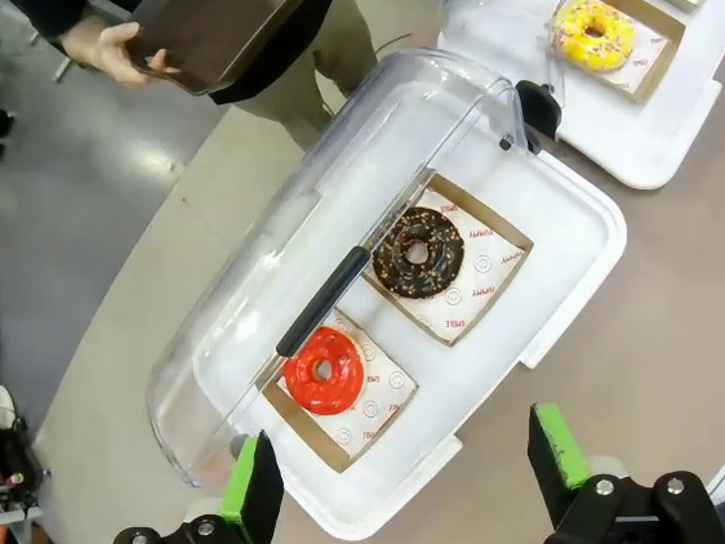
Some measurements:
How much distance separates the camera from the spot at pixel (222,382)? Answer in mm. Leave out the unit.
355
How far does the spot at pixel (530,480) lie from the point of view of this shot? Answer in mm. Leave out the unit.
422
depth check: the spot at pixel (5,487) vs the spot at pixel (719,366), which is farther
spot at pixel (5,487)
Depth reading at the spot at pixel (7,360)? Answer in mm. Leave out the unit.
2155
